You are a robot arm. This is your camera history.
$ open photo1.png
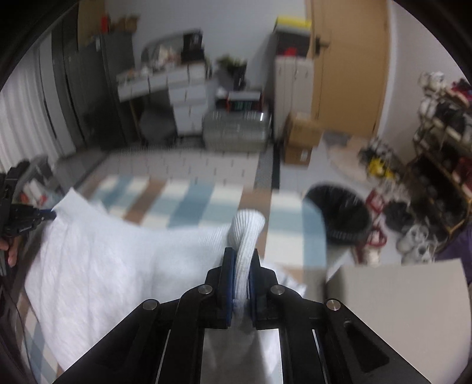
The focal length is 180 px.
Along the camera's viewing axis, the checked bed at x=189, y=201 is 1.3 ft out.
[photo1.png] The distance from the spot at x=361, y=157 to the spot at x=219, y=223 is 4.9 ft.
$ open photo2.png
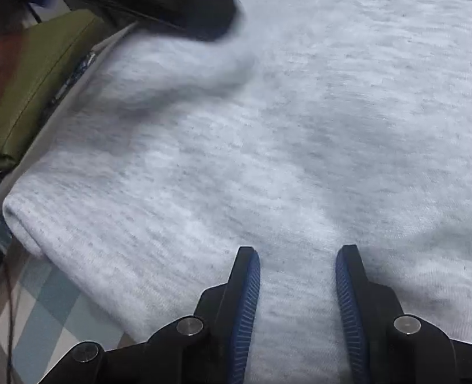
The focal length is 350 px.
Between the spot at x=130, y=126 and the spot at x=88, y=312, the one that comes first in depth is the spot at x=130, y=126.
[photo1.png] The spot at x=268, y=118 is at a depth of 3.7 ft.
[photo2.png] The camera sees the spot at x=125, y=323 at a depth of 0.4 ft.
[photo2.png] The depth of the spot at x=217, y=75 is 0.5 ft.
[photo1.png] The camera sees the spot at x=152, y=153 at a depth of 5.1 ft.
